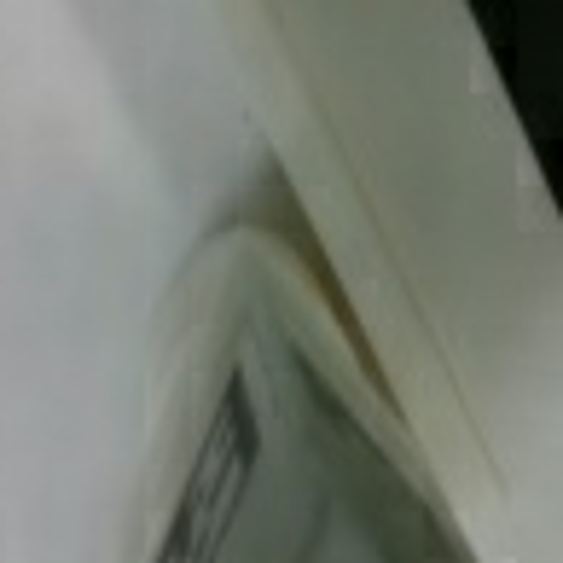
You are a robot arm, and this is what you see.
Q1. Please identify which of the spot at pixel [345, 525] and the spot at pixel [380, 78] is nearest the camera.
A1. The spot at pixel [345, 525].

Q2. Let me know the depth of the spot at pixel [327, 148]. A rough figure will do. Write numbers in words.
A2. One hundred twenty-one millimetres.

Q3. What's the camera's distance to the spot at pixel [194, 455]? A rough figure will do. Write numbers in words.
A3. Ninety-six millimetres.

